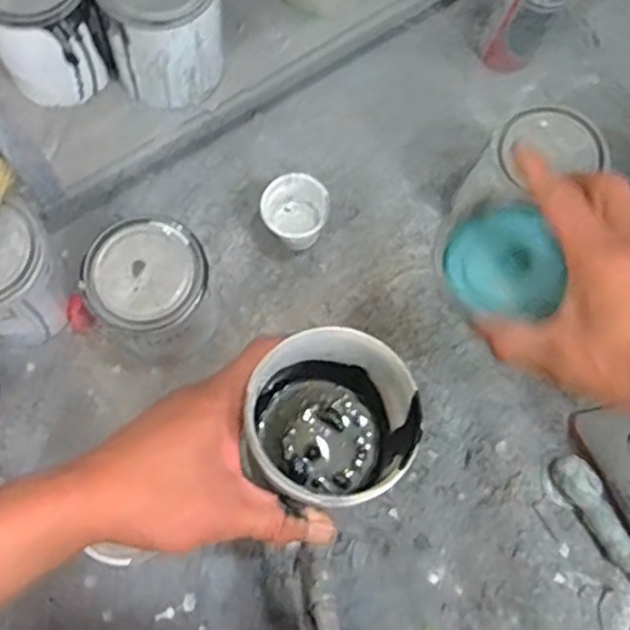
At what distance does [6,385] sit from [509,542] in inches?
20.12

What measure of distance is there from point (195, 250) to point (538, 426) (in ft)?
1.260

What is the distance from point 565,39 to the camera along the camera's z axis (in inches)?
32.06

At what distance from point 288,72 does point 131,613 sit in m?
0.557

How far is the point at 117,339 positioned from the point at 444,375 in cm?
33.3

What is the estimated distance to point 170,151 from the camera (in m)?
0.701

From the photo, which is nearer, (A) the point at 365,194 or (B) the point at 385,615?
(B) the point at 385,615

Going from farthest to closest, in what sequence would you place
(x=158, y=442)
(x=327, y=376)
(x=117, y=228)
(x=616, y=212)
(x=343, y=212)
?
(x=343, y=212)
(x=117, y=228)
(x=327, y=376)
(x=616, y=212)
(x=158, y=442)

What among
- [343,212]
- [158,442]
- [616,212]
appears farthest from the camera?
[343,212]

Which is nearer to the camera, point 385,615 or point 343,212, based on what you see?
point 385,615

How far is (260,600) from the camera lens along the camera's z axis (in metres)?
0.648

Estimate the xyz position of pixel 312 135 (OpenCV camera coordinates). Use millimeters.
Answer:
(-3, -203, 767)

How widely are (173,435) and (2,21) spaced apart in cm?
40.5

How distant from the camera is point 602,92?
80.6 cm

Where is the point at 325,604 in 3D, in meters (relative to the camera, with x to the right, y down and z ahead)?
(0.007, 0.196, 0.477)

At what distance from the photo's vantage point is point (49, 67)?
603mm

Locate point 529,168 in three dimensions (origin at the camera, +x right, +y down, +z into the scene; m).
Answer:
(0.125, -0.086, 0.408)

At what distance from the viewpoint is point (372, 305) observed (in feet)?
2.369

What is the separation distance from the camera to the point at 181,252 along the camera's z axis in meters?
0.574

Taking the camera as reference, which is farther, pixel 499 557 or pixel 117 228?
pixel 499 557

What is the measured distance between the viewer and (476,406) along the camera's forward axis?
703mm

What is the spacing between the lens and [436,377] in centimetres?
70.7

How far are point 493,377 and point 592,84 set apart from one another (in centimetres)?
37.3
